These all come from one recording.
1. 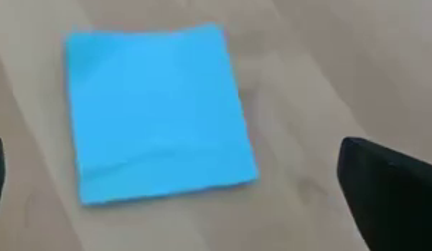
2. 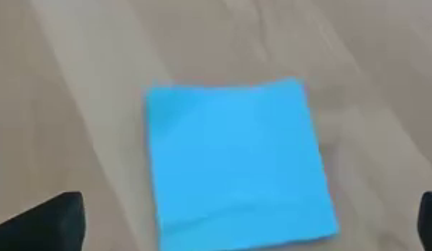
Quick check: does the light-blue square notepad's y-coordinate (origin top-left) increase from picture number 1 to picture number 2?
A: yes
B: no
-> A
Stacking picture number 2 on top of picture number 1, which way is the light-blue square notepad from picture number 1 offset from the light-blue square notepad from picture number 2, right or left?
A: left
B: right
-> A
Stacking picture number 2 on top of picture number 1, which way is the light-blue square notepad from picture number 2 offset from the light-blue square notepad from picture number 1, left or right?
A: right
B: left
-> A
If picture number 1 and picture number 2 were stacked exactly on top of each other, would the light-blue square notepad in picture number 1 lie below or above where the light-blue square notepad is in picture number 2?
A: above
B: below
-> A
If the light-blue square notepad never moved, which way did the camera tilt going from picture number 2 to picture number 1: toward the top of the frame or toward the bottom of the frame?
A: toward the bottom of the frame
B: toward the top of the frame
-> A
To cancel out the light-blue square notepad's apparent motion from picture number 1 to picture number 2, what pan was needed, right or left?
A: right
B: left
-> A
